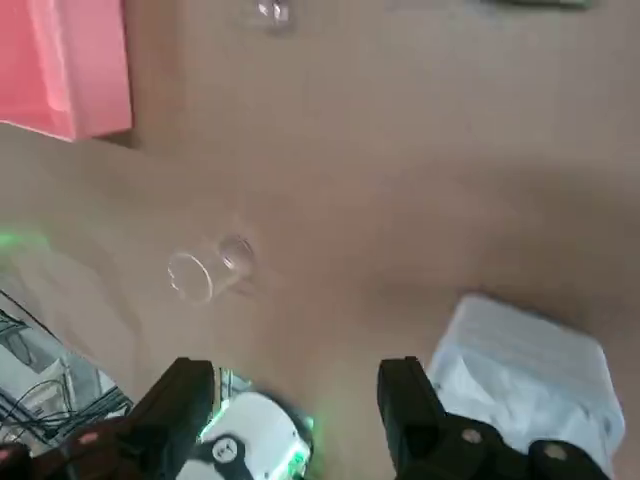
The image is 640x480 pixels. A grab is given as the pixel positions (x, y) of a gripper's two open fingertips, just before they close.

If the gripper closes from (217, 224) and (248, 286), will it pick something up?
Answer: No

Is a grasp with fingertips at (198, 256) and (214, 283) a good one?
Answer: No

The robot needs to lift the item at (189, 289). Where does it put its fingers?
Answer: [[191, 242], [222, 298]]

